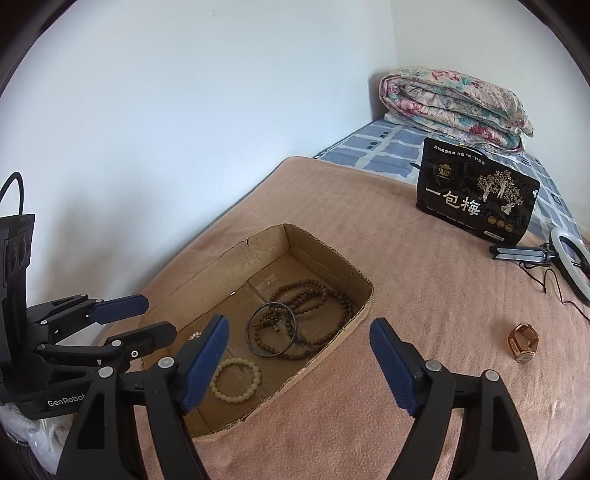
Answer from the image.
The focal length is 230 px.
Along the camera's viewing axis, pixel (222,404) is 212 mm out.
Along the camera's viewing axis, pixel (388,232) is 370 mm out.
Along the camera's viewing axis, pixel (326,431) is 187 mm out.
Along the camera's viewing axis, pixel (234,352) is 258 mm out.
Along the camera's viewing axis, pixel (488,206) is 286 mm out.
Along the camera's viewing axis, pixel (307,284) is 308 mm out.
